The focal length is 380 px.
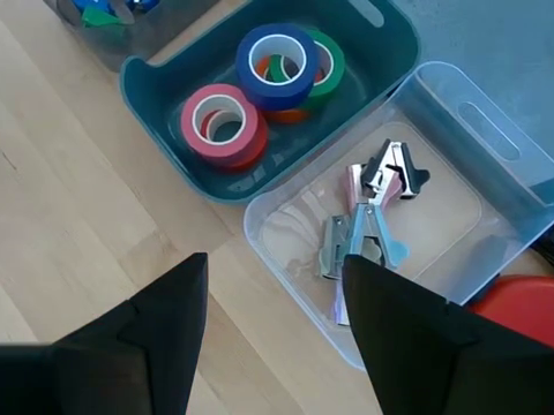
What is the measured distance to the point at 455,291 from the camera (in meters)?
0.293

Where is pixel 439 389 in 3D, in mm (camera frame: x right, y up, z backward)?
(28, -31, -67)

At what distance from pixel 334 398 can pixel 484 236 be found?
0.185 meters

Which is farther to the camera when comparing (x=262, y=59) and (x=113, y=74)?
(x=113, y=74)

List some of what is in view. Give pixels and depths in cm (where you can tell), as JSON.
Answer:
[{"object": "teal bin", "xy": [165, 104], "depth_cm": 33.3}, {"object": "clear bin", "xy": [523, 150]}]

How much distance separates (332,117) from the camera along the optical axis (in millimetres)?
347

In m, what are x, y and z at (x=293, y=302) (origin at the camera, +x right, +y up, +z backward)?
(0.013, -0.081, -0.321)

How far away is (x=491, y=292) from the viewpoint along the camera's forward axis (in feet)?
1.025

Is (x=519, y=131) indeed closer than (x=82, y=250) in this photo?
Yes

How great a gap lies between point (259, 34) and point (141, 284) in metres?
0.225

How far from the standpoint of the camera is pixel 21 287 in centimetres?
30.8

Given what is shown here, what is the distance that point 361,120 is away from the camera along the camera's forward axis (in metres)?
0.318

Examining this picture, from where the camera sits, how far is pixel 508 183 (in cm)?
31.6

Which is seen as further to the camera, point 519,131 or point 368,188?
point 368,188

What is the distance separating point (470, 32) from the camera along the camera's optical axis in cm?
127.5

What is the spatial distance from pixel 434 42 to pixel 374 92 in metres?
1.099

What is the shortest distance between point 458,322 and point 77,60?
1.301ft

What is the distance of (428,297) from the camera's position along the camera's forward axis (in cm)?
7.9
